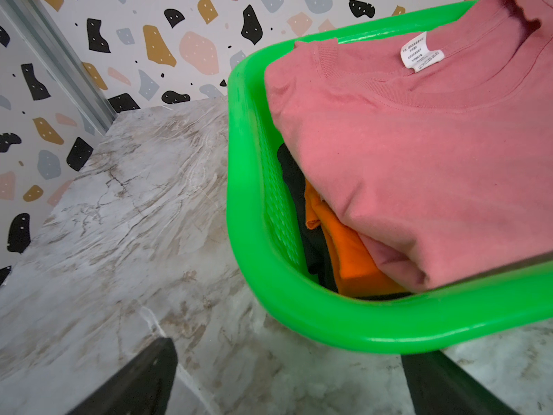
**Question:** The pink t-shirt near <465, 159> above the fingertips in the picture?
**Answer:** Yes.

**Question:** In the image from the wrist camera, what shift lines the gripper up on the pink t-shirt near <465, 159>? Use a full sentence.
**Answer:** The sideways and vertical offset from the gripper's axis to the pink t-shirt is 10.7 cm right and 5.2 cm up.

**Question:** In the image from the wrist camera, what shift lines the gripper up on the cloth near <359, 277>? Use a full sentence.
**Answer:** The sideways and vertical offset from the gripper's axis to the cloth near <359, 277> is 3.5 cm right and 0.9 cm up.

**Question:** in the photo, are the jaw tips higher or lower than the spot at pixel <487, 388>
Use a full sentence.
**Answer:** The jaw tips are higher in the photo.

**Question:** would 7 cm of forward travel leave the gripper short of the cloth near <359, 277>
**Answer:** no

